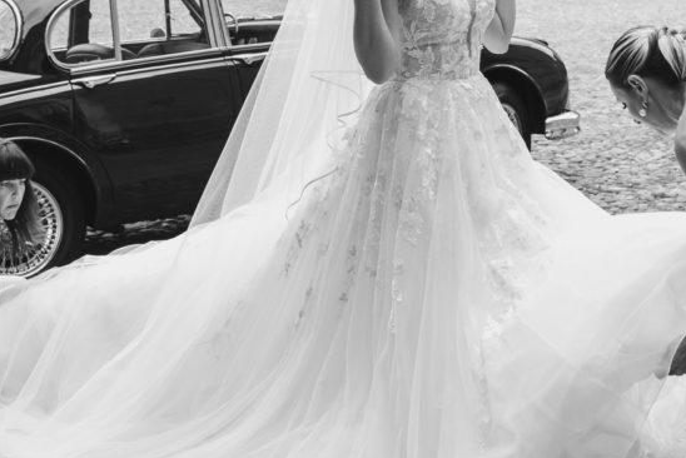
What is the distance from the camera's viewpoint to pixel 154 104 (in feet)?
22.6

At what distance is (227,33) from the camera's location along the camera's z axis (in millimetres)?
7251

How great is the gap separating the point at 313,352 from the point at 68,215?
9.36 feet

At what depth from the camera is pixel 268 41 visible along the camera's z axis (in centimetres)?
739

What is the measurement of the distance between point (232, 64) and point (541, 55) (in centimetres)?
223

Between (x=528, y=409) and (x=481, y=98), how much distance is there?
1110mm

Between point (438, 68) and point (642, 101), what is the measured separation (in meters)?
1.11

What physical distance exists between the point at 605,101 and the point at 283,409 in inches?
311

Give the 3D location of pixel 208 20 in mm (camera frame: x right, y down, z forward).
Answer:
(-682, -1060, 7204)

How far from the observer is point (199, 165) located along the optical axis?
7050 mm

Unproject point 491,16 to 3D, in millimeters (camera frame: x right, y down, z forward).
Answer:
(462, -662, 4359)

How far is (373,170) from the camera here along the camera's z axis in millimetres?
4159

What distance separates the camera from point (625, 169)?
9010 millimetres

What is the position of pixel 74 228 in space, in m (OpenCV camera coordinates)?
(-1.25, -0.01, 6.77)

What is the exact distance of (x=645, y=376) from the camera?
3557mm

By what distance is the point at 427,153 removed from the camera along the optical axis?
4.09m

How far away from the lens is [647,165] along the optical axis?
909 cm

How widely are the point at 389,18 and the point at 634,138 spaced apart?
634 centimetres
